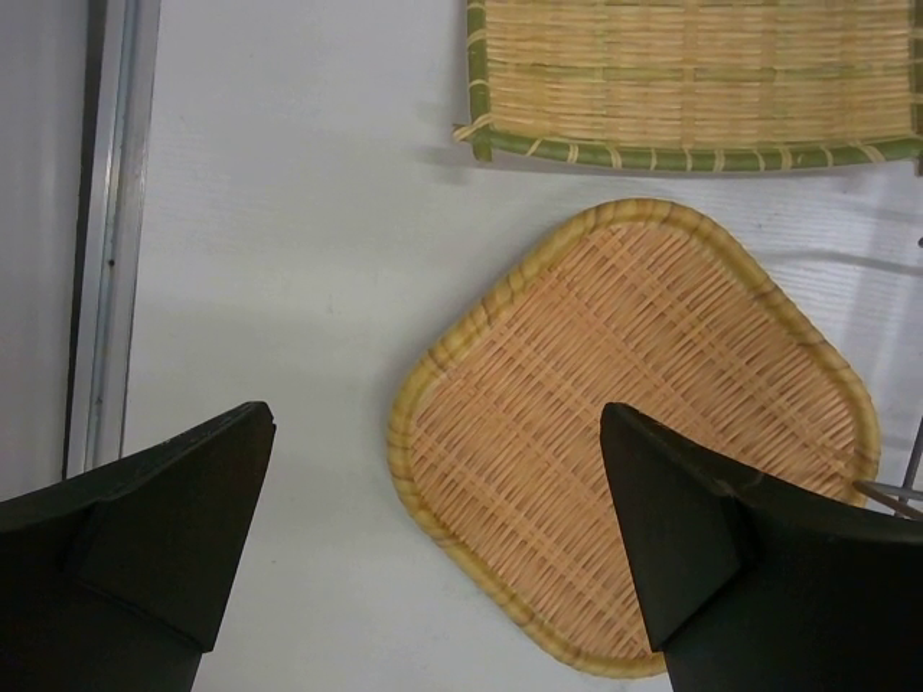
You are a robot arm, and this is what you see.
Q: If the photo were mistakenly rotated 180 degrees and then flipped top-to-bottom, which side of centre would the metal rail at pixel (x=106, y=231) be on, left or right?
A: Right.
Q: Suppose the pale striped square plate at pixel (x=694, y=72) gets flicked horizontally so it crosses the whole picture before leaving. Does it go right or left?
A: Left.
